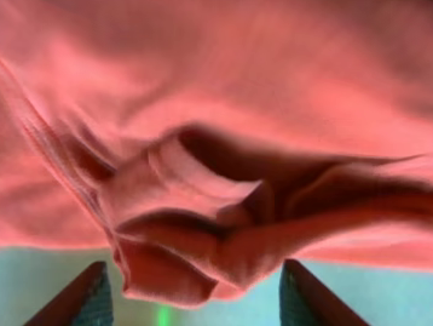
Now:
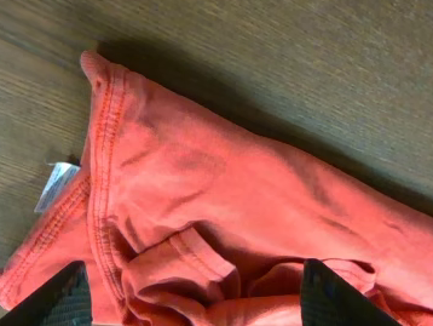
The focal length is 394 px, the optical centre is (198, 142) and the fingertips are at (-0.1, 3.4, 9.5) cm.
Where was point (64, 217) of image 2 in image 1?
out of view
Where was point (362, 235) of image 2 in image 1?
out of view
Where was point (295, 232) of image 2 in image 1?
[359, 125]
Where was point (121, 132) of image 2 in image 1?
out of view
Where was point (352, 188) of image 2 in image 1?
out of view
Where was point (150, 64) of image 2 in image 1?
out of view
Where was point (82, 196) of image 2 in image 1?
out of view
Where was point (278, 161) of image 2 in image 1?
[314, 8]
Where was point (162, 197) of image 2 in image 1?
[110, 98]
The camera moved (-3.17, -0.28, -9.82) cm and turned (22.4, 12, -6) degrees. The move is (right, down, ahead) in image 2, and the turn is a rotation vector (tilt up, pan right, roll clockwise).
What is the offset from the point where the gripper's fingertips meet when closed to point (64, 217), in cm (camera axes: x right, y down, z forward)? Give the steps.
In image 1: out of view, so can't triangulate
Depth by eye ≈ 21.0 cm
Right of the camera = (x - centre x) * depth / focal length = (64 - 198) * 21.0 / 394 = -7.1 cm
Down from the camera = (y - centre y) * depth / focal length = (217 - 142) * 21.0 / 394 = 4.0 cm
From the fingertips = (right, down, depth) - fingertips = (-7.1, 4.0, 21.0) - (-0.1, 3.4, 9.5) = (-7.0, 0.6, 11.5) cm
Between the fingers? no
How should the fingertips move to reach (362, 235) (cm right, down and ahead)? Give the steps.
In image 1: out of view, so can't triangulate
Depth by eye ≈ 23.6 cm
Right of the camera = (x - centre x) * depth / focal length = (362 - 198) * 23.6 / 394 = 9.8 cm
Down from the camera = (y - centre y) * depth / focal length = (235 - 142) * 23.6 / 394 = 5.6 cm
From the fingertips = (right, down, depth) - fingertips = (9.8, 5.6, 23.6) - (-0.1, 3.4, 9.5) = (9.9, 2.2, 14.1) cm
Between the fingers? no
